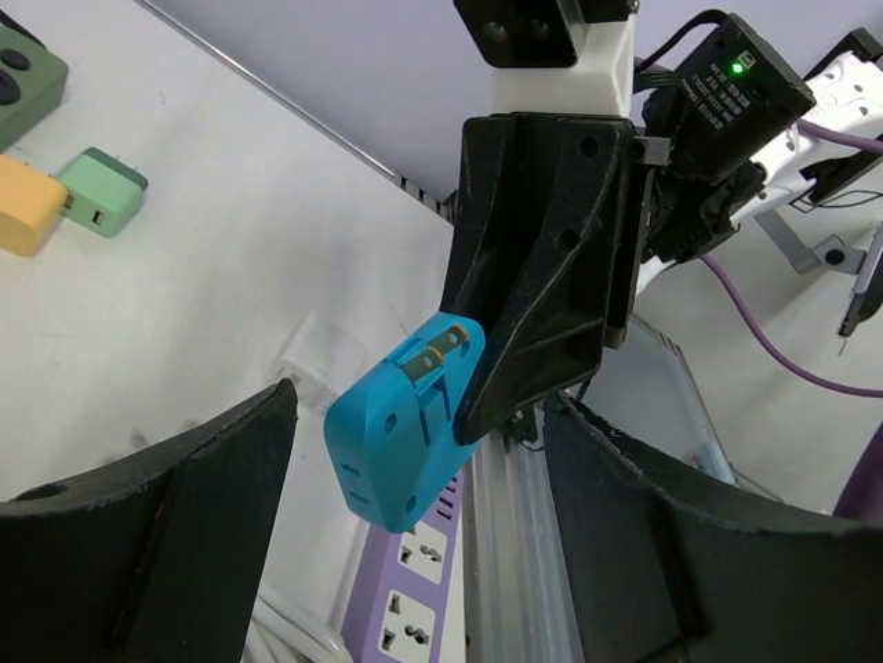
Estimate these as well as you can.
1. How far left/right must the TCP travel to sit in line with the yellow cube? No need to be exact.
Probably 22 cm to the left.
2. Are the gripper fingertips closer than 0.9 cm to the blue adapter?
No
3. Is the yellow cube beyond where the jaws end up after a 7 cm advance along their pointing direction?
Yes
